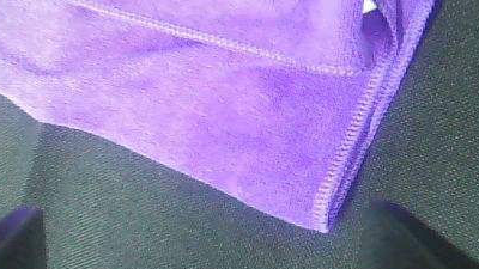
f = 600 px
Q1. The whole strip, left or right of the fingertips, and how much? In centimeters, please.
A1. left by 0.8 cm

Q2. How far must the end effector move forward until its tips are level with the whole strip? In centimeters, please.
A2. 16.2 cm

